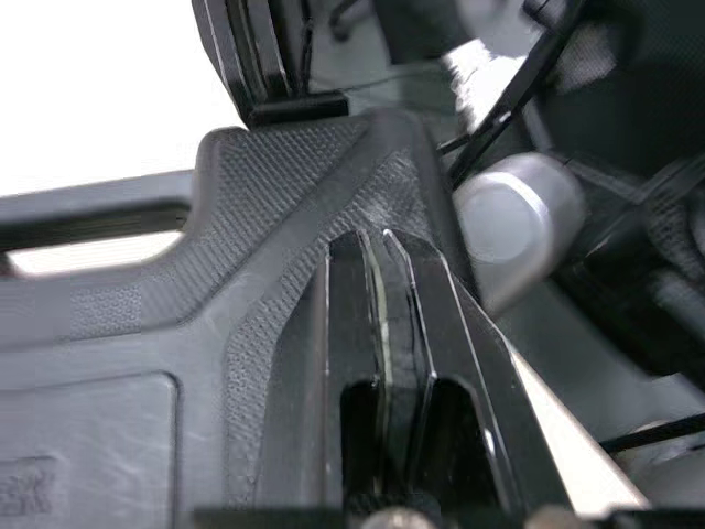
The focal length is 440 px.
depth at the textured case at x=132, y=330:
9.1cm.
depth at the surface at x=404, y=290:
6.7cm.
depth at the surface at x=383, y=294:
6.6cm.
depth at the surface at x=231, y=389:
8.4cm.
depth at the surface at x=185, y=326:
9.1cm.
